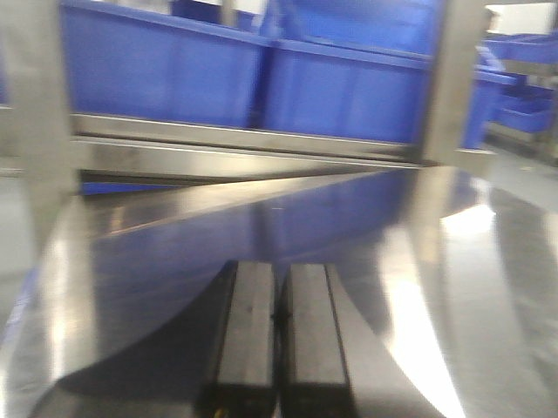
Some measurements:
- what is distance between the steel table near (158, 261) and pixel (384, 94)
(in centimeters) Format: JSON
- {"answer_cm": 51.8}
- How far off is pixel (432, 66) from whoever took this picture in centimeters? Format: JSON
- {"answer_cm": 74.3}
